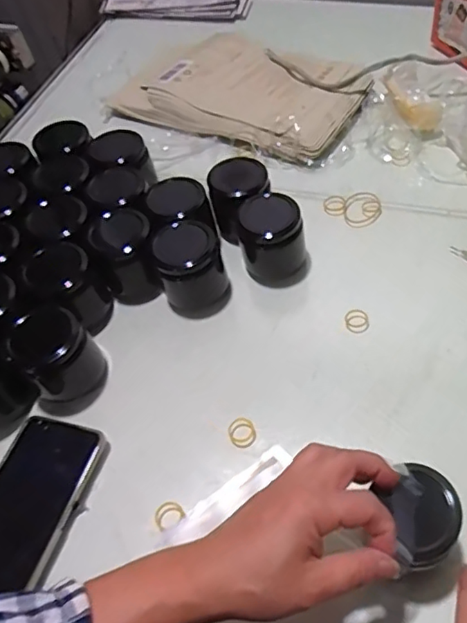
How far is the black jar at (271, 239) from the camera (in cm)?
56.4
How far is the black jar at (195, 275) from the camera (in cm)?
54.4
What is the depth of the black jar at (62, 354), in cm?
49.9
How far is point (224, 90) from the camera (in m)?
0.74
